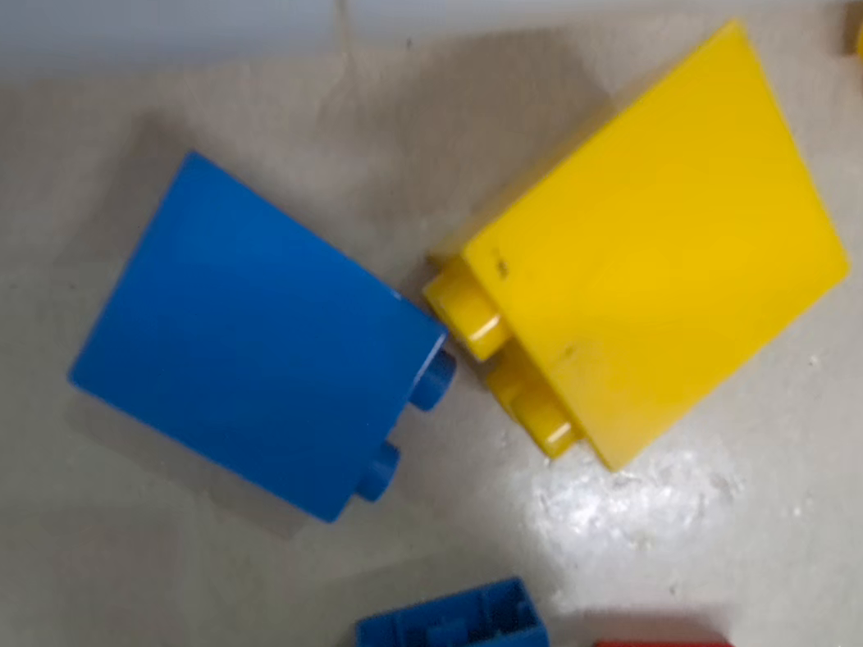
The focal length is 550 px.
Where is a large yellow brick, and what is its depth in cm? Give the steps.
Pixel: (641, 246)
Endpoints: (570, 152), (740, 366)
Size in the image = sqrt((740 - 570)^2 + (366 - 152)^2) = 273 px
Physical size: about 3.2 cm
Distance from the camera = focal length * physical size / size in the image = 550 * 3.2 / 273 = 6.4 cm
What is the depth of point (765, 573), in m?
0.116
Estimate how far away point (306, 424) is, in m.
0.076
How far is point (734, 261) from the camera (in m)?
0.066
